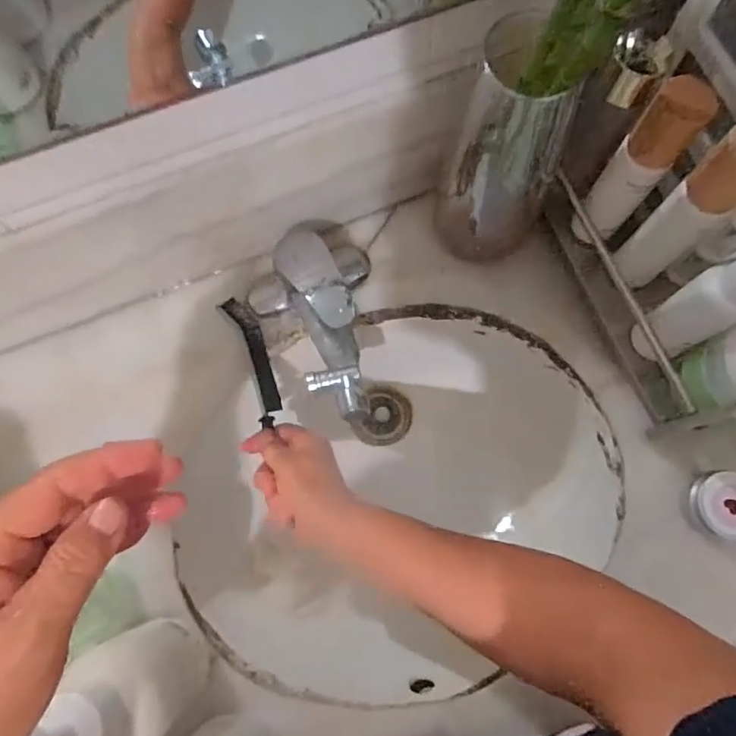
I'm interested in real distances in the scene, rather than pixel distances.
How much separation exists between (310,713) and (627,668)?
0.279 metres

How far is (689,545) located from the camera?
1.523ft

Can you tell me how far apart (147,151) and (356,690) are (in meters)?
0.507

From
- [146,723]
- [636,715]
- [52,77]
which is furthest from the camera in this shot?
[52,77]

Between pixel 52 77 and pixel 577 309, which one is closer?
pixel 577 309

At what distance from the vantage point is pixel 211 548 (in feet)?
1.759

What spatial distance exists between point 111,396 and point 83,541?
32.7 centimetres

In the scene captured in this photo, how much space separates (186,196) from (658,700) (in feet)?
1.473

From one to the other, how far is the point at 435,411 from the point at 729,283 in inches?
13.71

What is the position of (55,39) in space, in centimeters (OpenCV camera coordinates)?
(-37.2, -39.1, 63.7)

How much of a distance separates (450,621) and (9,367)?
0.467m

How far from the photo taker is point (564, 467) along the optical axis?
58.2 centimetres

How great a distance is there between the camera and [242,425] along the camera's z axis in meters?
0.561

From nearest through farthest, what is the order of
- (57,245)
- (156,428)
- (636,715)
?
(636,715), (57,245), (156,428)

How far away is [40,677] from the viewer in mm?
194

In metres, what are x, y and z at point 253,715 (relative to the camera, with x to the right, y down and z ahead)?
(-0.093, 0.282, 0.434)

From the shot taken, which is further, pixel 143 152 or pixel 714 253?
pixel 714 253

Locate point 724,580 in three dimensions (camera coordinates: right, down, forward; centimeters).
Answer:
(30.1, 18.0, 45.1)

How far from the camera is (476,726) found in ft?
1.373

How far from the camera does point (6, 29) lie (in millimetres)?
578

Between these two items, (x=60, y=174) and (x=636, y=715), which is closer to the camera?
(x=636, y=715)

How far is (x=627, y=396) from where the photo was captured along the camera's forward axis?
1.606 feet

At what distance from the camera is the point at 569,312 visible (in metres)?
0.512
